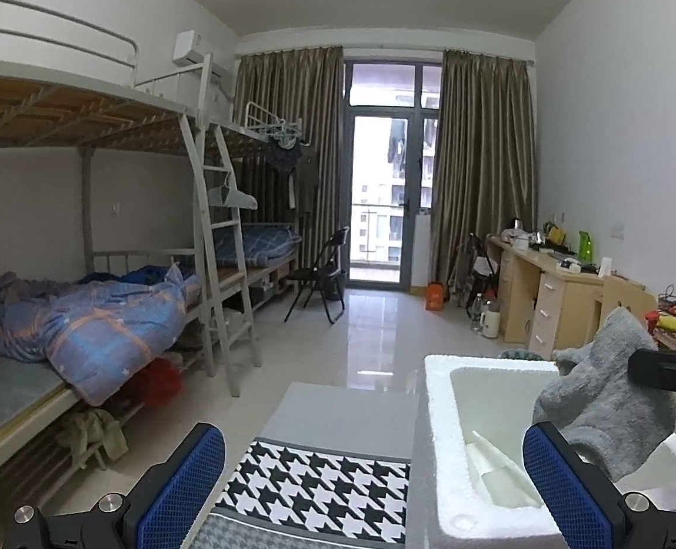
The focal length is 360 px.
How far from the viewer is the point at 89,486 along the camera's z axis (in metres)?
1.023

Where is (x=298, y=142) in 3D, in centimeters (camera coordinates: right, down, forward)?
(-35.1, -113.3, 296.2)

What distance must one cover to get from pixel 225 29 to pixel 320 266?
303.7 cm

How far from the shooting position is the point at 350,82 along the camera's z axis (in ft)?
12.284

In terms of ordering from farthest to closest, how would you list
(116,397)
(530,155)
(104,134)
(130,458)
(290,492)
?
(530,155), (104,134), (116,397), (130,458), (290,492)

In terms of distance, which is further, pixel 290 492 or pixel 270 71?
pixel 270 71

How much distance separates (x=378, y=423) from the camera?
444mm

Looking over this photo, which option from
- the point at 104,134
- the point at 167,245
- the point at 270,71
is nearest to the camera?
the point at 104,134

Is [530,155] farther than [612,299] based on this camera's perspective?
Yes

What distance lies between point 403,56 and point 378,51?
29.1 centimetres

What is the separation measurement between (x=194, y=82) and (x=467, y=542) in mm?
3914

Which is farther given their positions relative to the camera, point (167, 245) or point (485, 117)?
point (485, 117)

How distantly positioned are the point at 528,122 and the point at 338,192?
221.8cm

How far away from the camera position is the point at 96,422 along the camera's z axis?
1194mm

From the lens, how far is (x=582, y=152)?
92.05 inches

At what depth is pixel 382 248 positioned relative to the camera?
13.251 ft

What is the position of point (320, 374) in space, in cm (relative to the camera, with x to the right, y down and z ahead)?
(-10.7, 59.6, 211.8)

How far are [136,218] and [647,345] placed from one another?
307.2cm

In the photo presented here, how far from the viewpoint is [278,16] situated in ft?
10.784

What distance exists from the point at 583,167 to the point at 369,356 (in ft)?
7.443

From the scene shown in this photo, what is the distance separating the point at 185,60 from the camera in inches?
106.76

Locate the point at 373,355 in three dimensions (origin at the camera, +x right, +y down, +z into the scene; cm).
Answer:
(23.8, 54.3, 238.0)

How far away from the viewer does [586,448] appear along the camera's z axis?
0.138m
